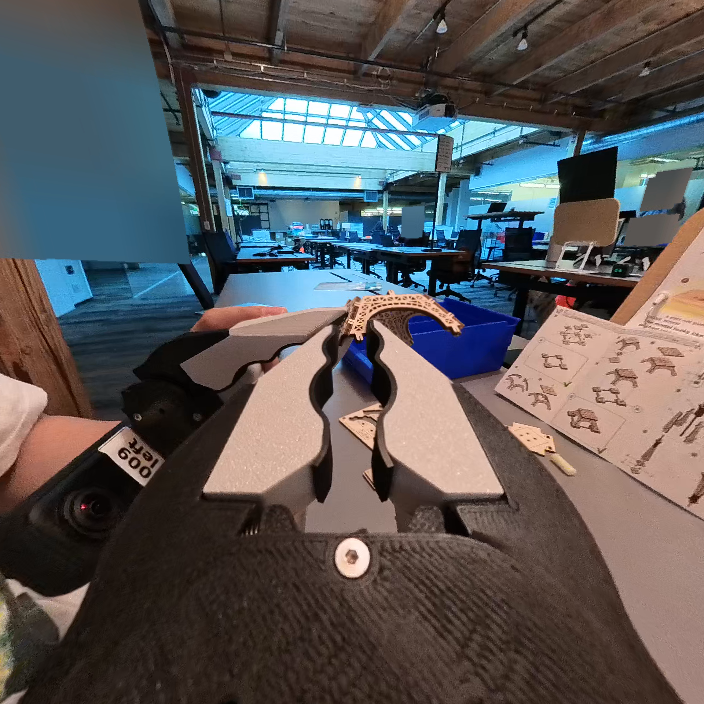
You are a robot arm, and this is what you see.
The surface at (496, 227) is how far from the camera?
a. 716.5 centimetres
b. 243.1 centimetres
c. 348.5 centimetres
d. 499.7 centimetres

d

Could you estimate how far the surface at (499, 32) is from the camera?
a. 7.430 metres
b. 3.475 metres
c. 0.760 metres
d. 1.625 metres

b

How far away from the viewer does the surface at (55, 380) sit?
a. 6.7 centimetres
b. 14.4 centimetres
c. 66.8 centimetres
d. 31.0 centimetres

c

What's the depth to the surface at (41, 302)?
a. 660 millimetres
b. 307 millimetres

a

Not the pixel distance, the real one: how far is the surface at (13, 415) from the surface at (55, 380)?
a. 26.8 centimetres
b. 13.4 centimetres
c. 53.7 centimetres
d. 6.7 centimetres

c

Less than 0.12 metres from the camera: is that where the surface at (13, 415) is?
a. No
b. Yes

a

